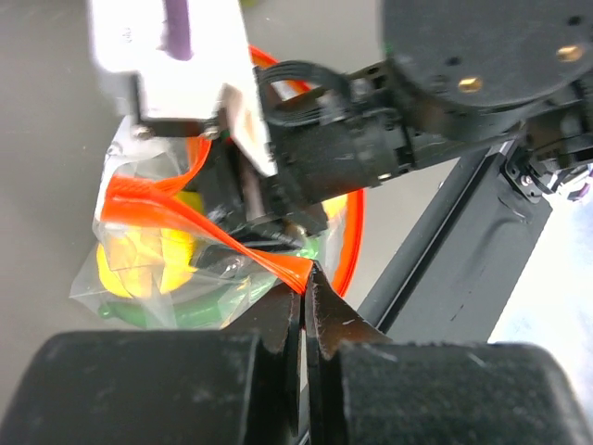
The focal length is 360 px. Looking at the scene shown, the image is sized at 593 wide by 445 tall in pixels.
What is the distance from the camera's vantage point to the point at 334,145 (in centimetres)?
16.7

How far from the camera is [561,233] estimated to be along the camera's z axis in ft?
1.576

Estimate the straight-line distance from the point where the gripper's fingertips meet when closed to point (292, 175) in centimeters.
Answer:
4.6

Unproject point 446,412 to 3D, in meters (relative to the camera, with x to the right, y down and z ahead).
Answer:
(0.012, 0.016, 0.030)

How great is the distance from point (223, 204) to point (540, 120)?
0.492 feet

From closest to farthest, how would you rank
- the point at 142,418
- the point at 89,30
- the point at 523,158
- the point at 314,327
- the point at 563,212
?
the point at 142,418, the point at 314,327, the point at 89,30, the point at 523,158, the point at 563,212

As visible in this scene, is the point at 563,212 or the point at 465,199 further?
the point at 563,212

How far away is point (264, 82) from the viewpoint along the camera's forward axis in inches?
6.74

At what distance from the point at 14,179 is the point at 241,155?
0.666 feet

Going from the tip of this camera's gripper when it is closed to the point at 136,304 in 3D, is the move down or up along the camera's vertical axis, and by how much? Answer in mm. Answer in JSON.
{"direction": "down", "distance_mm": 40}

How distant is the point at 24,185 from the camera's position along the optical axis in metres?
0.258

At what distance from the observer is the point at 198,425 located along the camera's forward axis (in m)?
0.030

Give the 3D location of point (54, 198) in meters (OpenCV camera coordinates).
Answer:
(-0.182, -0.018, 0.264)

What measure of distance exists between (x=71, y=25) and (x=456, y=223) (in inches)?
16.21

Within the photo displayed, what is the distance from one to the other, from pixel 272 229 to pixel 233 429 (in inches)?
5.81

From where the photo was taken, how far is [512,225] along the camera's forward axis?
444mm

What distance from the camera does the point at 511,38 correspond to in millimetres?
87

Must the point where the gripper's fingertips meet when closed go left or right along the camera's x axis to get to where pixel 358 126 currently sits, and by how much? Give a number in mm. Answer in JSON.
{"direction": "right", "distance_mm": 25}

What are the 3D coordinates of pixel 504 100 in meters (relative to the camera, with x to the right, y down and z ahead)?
(0.050, -0.030, 0.088)

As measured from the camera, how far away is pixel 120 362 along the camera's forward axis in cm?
3.3

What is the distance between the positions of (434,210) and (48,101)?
37.7 cm

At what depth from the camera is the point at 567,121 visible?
15.1 cm

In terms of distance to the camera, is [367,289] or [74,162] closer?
[74,162]

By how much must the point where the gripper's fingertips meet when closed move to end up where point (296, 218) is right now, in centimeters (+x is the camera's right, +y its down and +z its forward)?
(-0.4, -2.2, 2.9)

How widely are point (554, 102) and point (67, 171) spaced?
12.06 inches

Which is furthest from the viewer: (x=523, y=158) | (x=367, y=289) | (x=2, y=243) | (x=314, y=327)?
(x=523, y=158)

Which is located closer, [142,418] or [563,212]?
[142,418]
